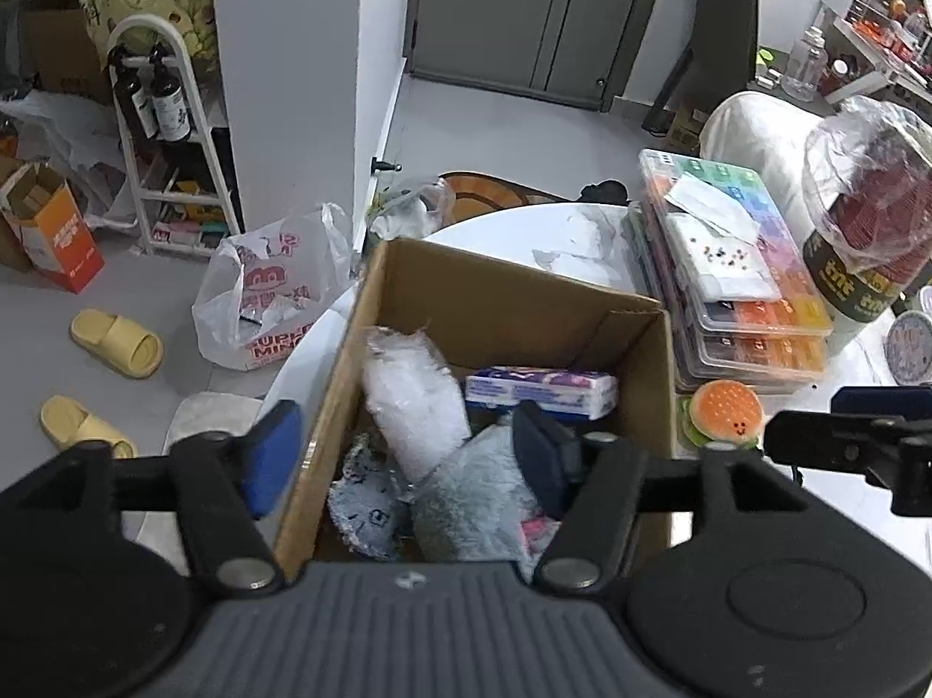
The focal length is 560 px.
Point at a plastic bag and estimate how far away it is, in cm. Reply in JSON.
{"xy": [265, 296], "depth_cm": 101.5}
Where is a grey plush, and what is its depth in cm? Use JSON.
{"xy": [474, 489], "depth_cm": 22.9}
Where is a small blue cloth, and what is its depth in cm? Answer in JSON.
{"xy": [362, 508], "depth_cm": 25.0}
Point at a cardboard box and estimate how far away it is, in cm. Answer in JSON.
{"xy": [511, 296], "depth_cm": 29.0}
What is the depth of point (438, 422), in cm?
25.4
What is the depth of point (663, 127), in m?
1.761
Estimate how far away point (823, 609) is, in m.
0.042
